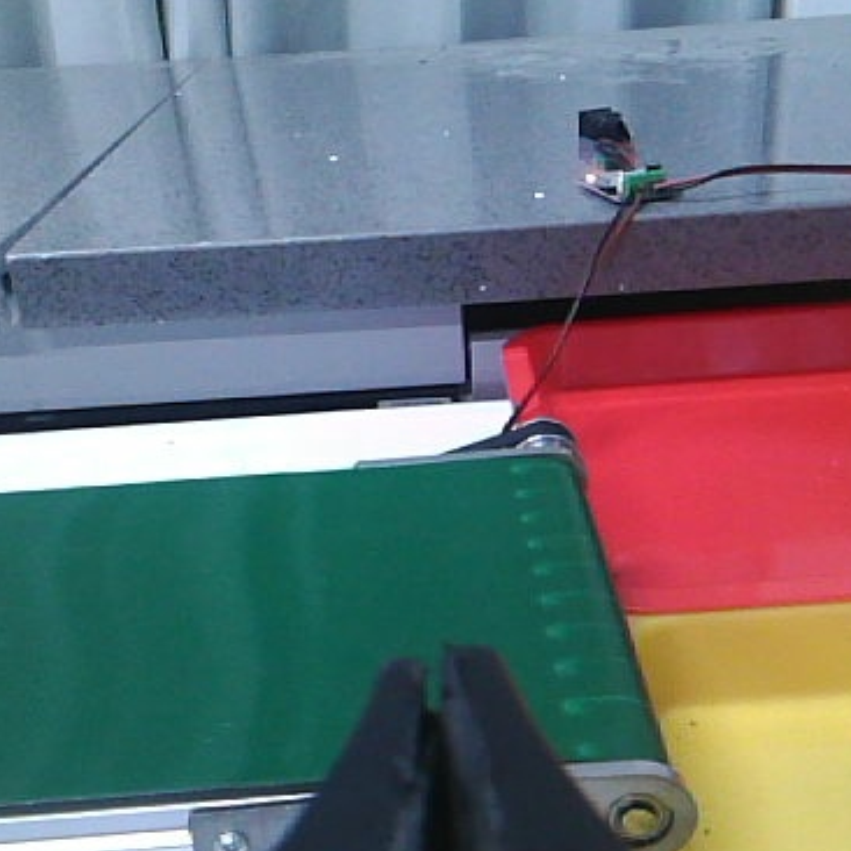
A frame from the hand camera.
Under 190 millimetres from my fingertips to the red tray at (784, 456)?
no

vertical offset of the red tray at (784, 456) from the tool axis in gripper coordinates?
124 millimetres down

